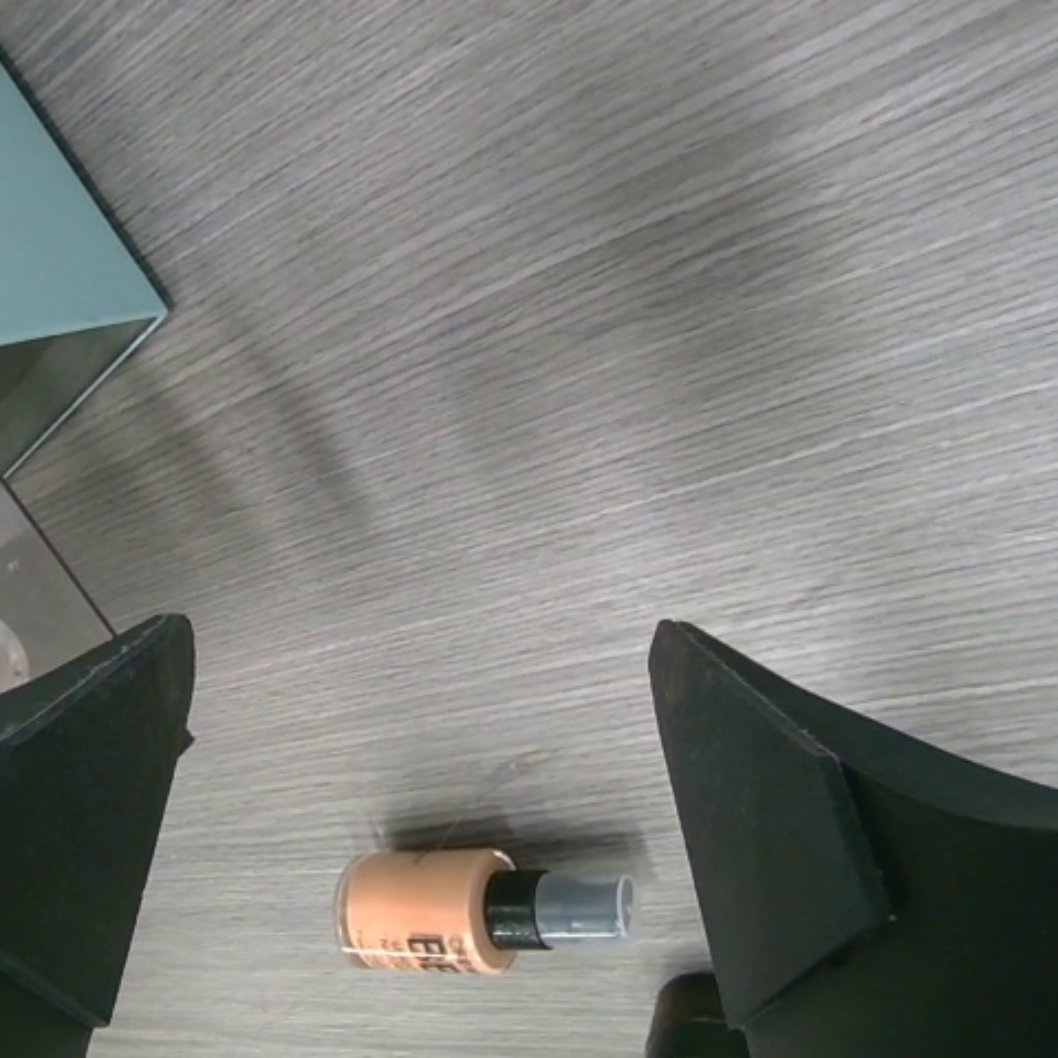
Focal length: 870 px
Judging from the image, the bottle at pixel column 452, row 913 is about 3.7 in long.
